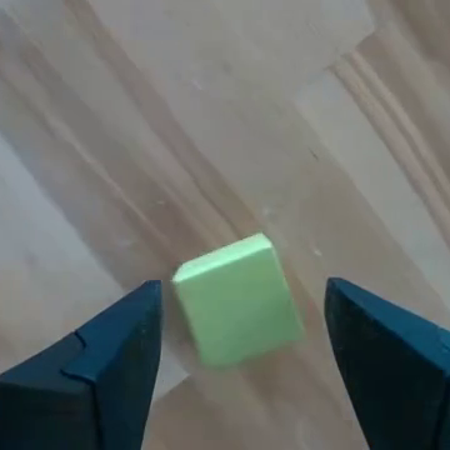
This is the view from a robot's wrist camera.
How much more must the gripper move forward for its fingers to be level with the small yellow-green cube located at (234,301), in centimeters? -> 0.5
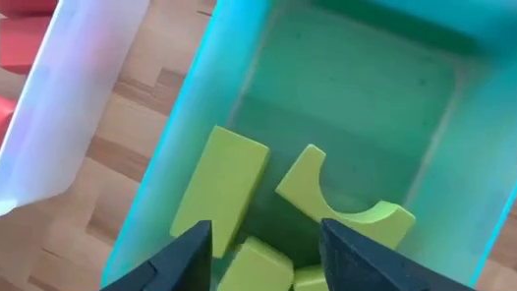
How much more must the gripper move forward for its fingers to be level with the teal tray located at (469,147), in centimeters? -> 5.6
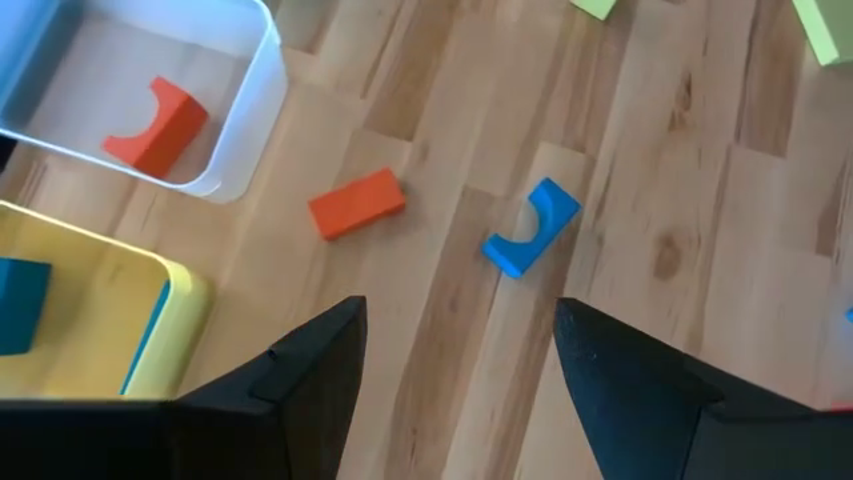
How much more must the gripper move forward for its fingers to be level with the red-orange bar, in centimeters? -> 18.6
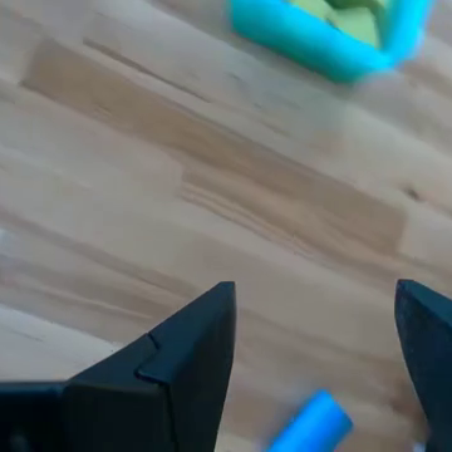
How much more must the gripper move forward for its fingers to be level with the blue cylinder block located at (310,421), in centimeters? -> 11.3
